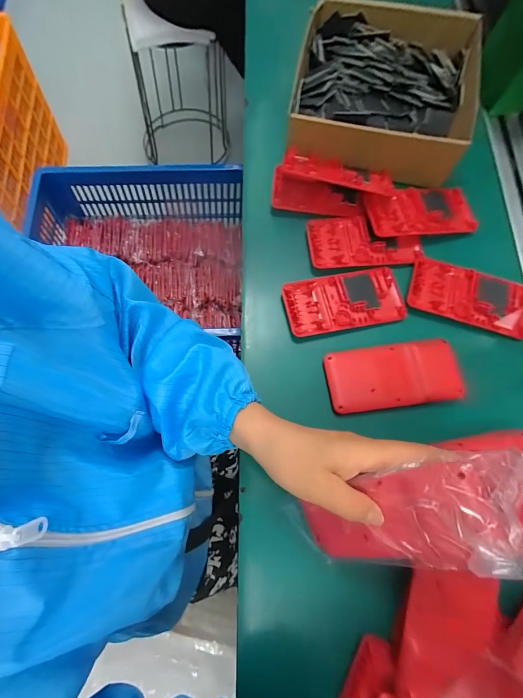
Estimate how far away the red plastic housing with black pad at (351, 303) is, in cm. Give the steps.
Edge pixels: (285, 312), (399, 292)
True size ≈ 12.1 cm
Size in pixels = √((399 − 285)² + (312 − 292)²) = 116 px
Focal length ≈ 320 px
Distance = focal length × true size ÷ size in pixels = 320 × 12.1 ÷ 116 = 33.4 cm
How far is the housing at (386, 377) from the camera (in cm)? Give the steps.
Edge pixels: (327, 386), (460, 368)
True size ≈ 12.9 cm
Size in pixels = √((460 − 327)² + (386 − 368)²) = 134 px
Distance = focal length × true size ÷ size in pixels = 320 × 12.9 ÷ 134 = 30.8 cm
